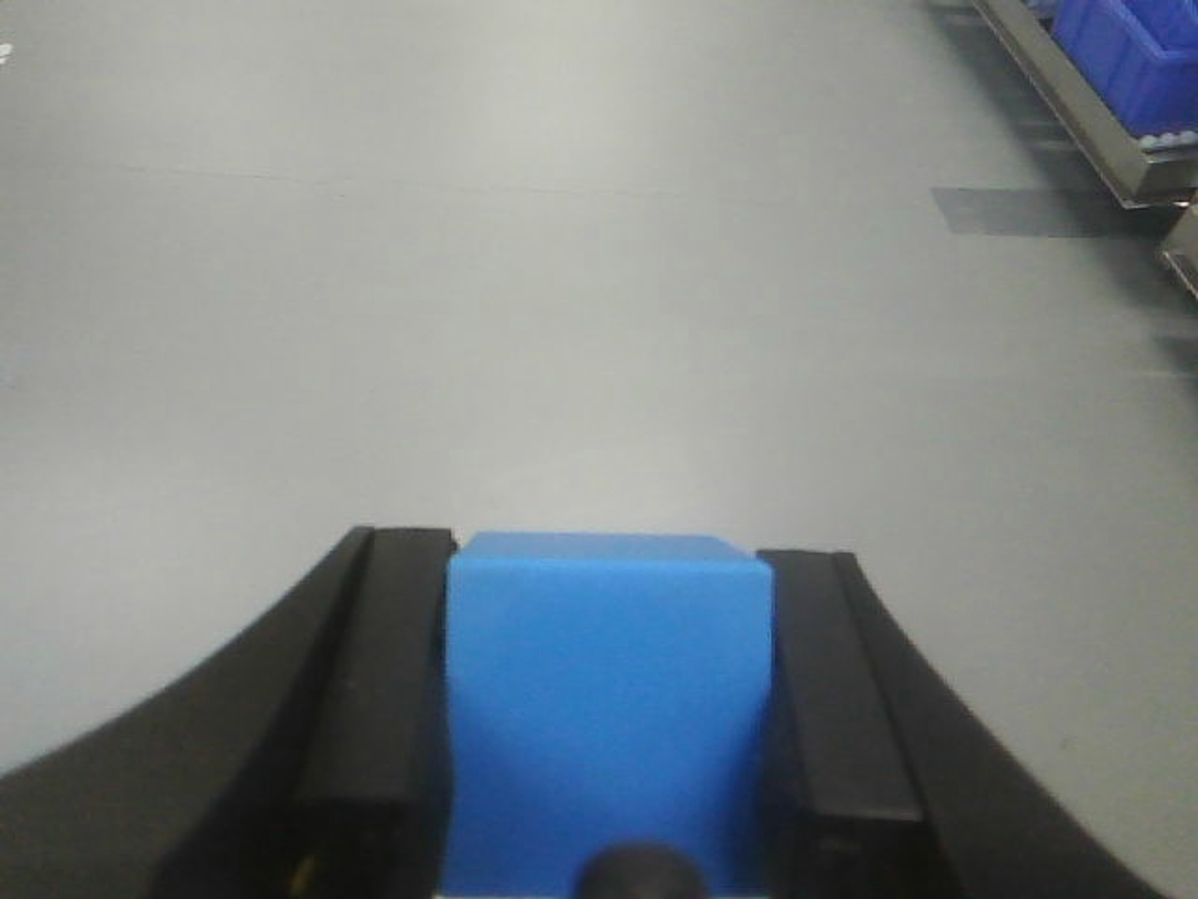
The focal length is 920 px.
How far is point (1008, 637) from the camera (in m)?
1.214
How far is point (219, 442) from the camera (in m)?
1.318
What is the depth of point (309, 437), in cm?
133.8
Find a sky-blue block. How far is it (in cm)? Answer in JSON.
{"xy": [611, 693], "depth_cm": 9.7}
